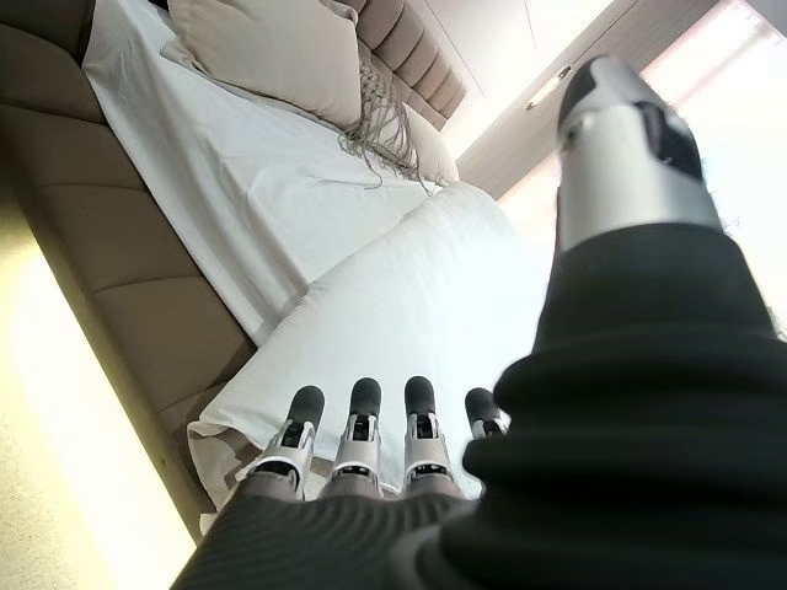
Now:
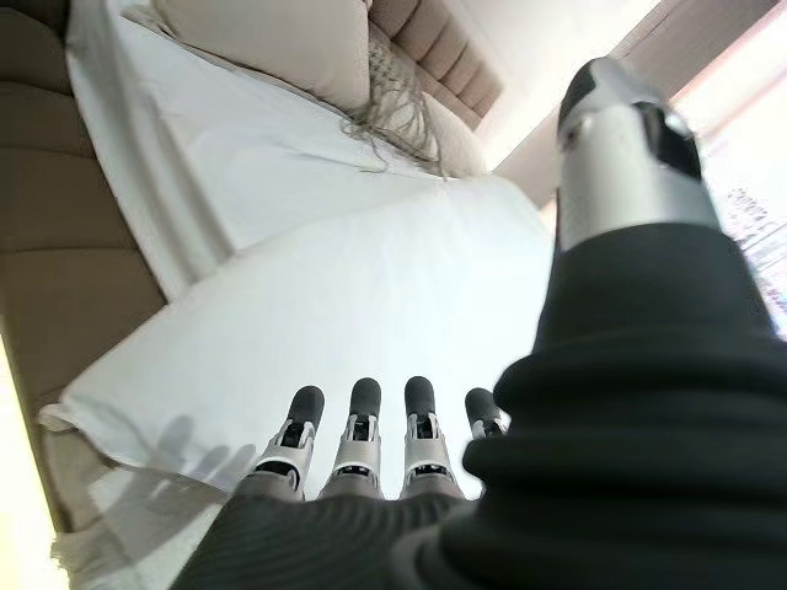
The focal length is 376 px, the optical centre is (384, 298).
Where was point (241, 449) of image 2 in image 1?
hidden
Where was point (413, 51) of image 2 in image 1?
[391, 61]
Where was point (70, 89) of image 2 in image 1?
[104, 117]
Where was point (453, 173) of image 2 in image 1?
[427, 177]
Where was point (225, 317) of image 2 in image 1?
[327, 340]
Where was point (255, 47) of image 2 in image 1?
[272, 78]
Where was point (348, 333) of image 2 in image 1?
[410, 346]
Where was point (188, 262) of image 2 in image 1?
[257, 288]
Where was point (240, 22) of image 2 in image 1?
[261, 57]
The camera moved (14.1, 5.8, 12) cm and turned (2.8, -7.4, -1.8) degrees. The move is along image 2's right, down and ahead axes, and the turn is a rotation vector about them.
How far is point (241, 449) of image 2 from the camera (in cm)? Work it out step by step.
Same point in image 1: hidden, so can't triangulate
Depth ≈ 30.5 cm
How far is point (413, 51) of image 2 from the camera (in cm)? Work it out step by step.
Same point in image 1: (391, 61)
Lens distortion: small
With the camera's turn undone = (391, 61) rotated by (-2.8, 7.4, 1.8) degrees = (446, 84)
Shift in x = 446 − 413 = 33 px
Pixels from centre = 446 − 384 = 62 px
Depth = (focal length × move right − pixels from centre × move ahead) ÷ shift = (376 × 14.1 − 62 × 12) ÷ 33 = (5301.6 − 744) ÷ 33 = 4557.6 ÷ 33 = 138.1 cm
